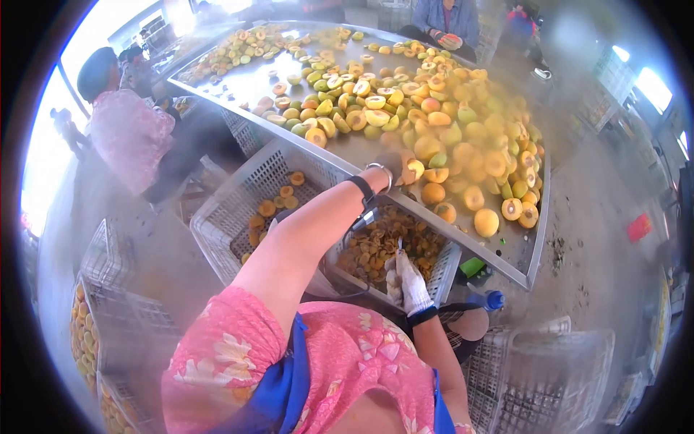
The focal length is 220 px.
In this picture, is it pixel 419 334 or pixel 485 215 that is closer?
pixel 419 334

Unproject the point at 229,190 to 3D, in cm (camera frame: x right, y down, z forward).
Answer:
(-47.8, -9.5, 72.4)

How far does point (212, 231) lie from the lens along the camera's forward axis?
2.391 feet

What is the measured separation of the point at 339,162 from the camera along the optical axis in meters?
0.53

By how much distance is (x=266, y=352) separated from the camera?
0.15m

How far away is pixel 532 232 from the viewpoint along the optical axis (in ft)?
1.57

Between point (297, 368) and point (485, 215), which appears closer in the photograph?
point (297, 368)

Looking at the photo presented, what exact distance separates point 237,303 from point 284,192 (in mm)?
819

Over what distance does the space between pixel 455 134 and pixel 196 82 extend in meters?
1.31

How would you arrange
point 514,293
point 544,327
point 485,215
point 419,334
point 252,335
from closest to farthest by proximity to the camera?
point 252,335
point 419,334
point 485,215
point 544,327
point 514,293

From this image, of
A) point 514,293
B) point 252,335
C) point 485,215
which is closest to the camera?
point 252,335

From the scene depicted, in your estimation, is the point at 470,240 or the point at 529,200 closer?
the point at 470,240

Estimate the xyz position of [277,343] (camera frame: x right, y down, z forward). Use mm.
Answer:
(-75, 119, 170)

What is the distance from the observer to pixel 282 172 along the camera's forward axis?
0.90 metres

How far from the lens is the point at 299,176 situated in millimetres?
977

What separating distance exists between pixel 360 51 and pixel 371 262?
1.11 m

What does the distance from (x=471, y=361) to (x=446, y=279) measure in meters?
0.44

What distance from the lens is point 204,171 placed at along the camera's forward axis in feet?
3.41

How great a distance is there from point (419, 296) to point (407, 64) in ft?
3.35

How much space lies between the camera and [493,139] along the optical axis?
1.622 ft

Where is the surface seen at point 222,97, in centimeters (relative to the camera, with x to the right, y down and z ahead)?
(-58.9, -51.5, 73.2)

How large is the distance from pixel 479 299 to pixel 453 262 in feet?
0.88

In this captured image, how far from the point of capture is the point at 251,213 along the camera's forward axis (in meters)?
0.89
